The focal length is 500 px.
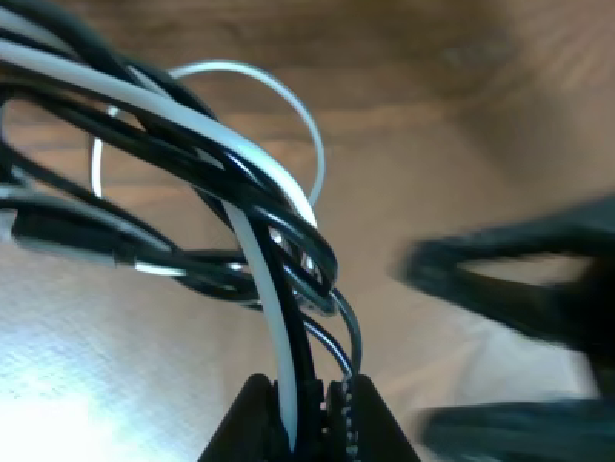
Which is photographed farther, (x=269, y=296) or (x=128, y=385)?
(x=128, y=385)

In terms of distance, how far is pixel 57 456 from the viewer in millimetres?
227

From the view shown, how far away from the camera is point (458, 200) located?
0.37 meters

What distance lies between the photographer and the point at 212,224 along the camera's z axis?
0.853ft

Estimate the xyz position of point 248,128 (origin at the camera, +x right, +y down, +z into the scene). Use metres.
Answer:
(-0.032, -0.055, 0.266)

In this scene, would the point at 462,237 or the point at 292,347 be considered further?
the point at 462,237

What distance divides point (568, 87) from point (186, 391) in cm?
40.9

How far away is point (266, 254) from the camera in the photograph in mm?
87

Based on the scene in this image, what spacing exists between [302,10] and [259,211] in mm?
227

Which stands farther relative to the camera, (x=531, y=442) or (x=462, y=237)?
(x=462, y=237)

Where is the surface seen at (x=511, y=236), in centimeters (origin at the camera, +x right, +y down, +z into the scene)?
(5.9, 0.2, 14.5)

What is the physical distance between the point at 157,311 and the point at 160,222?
4.4 centimetres

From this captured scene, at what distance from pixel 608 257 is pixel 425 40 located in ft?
0.76

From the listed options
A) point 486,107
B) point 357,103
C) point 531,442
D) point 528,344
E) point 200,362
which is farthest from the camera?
point 528,344

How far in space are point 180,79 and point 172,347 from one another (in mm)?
133

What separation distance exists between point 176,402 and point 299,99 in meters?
0.18

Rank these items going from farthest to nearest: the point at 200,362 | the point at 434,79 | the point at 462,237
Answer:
the point at 434,79 → the point at 200,362 → the point at 462,237

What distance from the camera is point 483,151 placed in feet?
1.25

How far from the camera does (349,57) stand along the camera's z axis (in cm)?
30.1

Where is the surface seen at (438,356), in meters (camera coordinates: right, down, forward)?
(0.099, 0.094, 0.375)

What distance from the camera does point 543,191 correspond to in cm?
43.5

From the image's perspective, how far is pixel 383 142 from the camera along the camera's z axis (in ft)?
1.06

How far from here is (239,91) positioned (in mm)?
262
